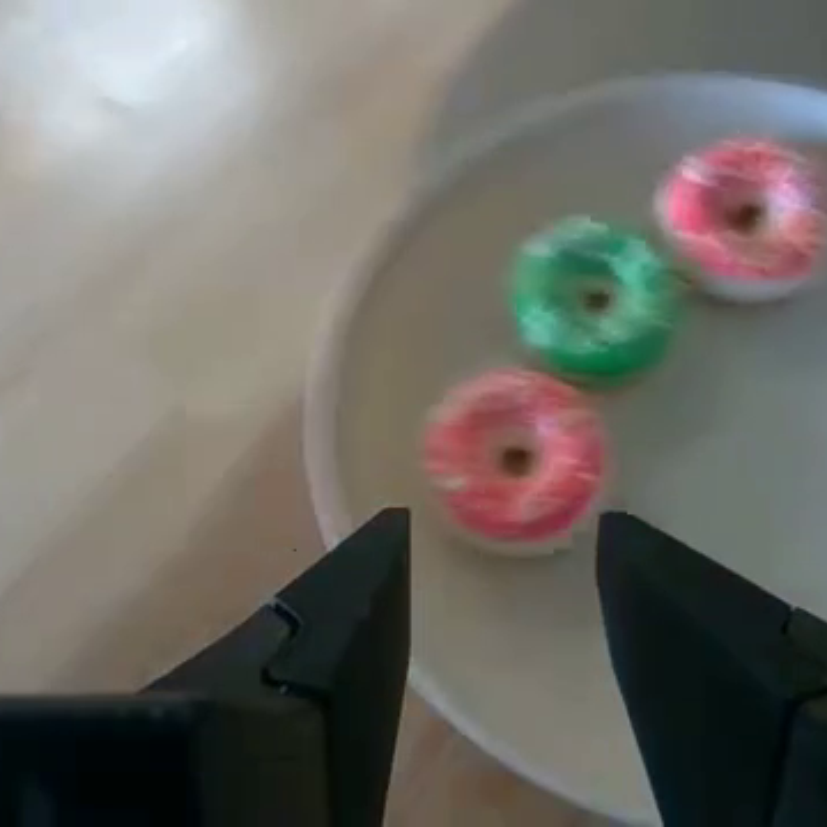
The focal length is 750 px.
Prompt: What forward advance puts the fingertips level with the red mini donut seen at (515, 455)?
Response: 87 millimetres

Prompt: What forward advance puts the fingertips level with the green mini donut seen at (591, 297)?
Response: 116 millimetres

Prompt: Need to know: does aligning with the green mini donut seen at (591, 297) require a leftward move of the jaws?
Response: No

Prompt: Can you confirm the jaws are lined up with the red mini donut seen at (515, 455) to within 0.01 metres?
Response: No

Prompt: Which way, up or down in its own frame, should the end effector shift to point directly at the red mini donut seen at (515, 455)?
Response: Down

